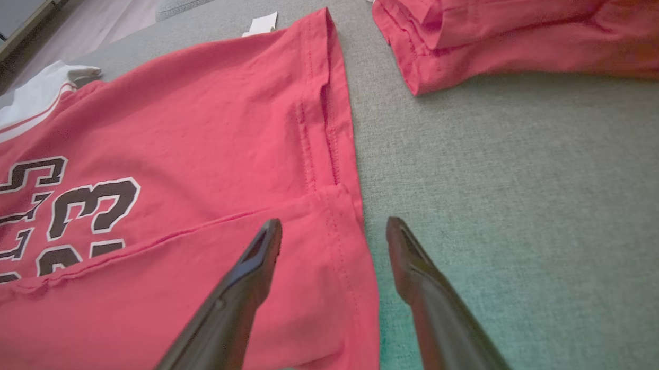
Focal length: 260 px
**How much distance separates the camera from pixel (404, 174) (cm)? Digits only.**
14

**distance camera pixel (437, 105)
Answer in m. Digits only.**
0.16

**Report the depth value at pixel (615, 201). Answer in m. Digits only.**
0.11

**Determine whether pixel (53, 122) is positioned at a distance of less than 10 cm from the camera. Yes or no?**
No.

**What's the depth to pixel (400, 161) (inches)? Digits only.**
6

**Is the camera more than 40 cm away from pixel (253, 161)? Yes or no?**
No.

